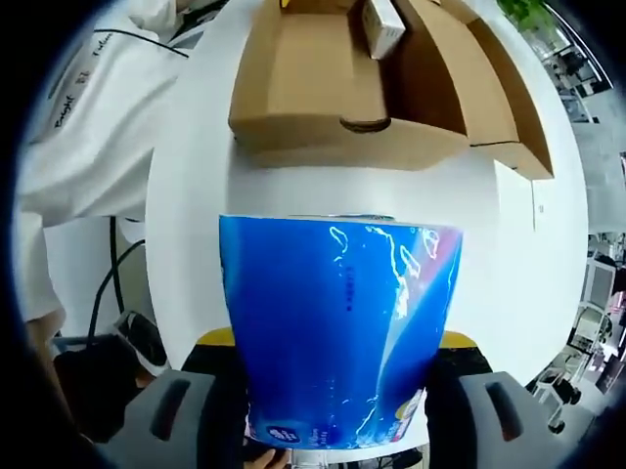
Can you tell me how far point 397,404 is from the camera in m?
0.065

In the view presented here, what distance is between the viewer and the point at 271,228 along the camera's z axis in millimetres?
64

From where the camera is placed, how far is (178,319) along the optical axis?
0.176 m

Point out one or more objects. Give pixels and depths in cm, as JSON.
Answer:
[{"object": "blue pack", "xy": [340, 327], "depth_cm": 6.3}]

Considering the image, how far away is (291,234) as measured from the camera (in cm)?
6.4

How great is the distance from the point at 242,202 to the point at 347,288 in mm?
154

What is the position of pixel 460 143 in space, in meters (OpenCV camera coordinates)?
(0.088, -0.065, 0.108)

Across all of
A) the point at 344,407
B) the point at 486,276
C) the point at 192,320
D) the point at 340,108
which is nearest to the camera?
the point at 344,407

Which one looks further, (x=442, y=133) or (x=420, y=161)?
(x=420, y=161)

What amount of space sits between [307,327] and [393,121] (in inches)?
4.28

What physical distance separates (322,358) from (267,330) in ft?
0.069

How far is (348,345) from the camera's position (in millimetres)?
63

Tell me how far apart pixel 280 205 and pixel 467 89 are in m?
0.200

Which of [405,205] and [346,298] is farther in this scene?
[405,205]

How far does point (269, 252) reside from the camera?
6.4cm

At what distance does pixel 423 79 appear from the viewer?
135 mm

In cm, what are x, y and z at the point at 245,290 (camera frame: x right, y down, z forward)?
(-2.8, 1.7, 6.3)

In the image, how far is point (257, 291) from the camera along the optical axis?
0.208 feet
